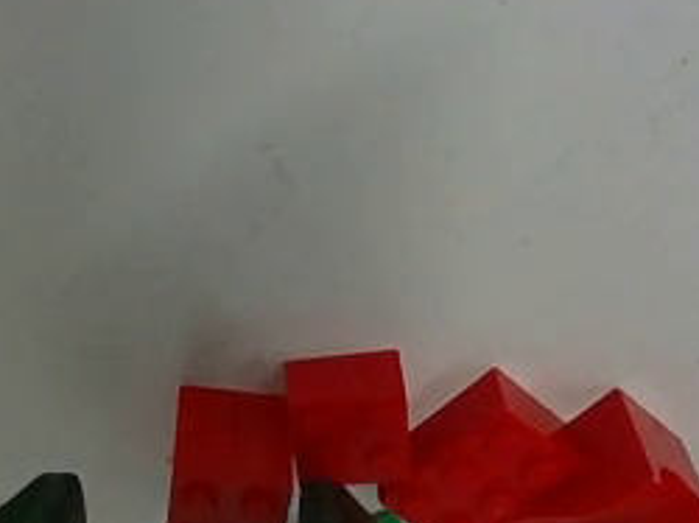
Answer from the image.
In a mirrored, selfie-style preview of this shot, which way from the red lego at pixel (x=348, y=398) is the tiny red brick at pixel (x=490, y=454): left or right?
A. right
B. left
Answer:
B
If this image were projected onto a thin translucent screen, which side of the red lego at pixel (x=348, y=398) would the tiny red brick at pixel (x=490, y=454) seem to be on, right or left, to someone standing behind the screen?
A. left
B. right
Answer:
A
